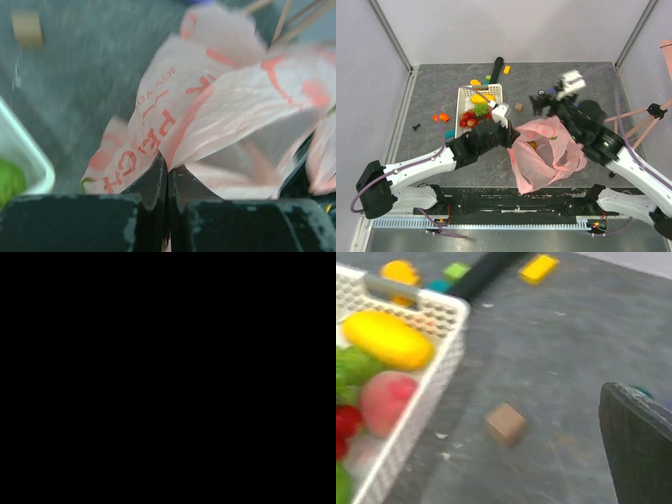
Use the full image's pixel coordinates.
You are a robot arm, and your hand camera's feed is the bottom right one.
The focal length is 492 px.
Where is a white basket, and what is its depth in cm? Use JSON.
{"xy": [438, 369], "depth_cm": 51.8}
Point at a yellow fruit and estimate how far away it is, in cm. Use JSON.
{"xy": [387, 339], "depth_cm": 57.7}
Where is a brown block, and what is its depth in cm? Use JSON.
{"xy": [507, 423], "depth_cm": 52.3}
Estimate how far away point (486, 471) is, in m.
0.520
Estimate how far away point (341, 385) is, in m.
0.506
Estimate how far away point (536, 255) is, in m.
0.731
